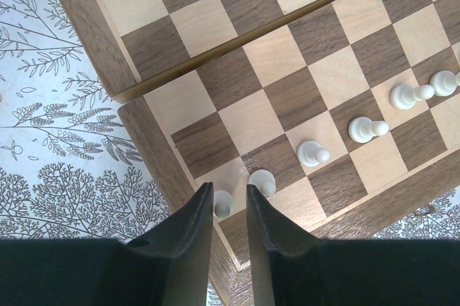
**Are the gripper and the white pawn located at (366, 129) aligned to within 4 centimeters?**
nope

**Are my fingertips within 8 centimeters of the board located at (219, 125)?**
yep

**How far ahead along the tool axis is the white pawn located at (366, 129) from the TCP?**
0.035 meters

